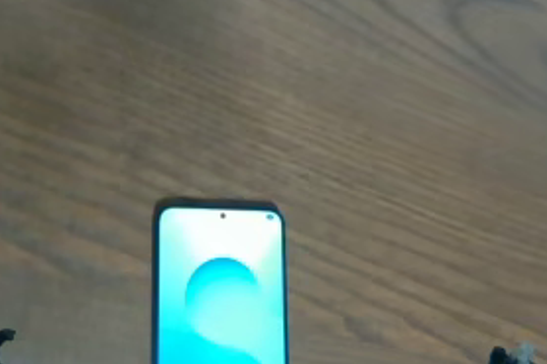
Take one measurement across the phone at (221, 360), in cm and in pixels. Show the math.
Actual span: about 7.4 cm
Endpoints: (152, 360), (286, 360)
Span in pixels = 286 - 152 = 134 px
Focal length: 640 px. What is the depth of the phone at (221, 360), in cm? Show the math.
Depth = focal length * actual span / span in pixels = 640 * 7.4 / 134 = 35.3 cm
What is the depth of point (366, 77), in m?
0.420
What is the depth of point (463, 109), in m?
0.451
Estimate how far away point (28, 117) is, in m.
0.325
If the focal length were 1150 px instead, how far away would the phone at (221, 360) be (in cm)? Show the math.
Depth = focal length * actual span / span in pixels = 1150 * 7.4 / 134 = 63.5 cm
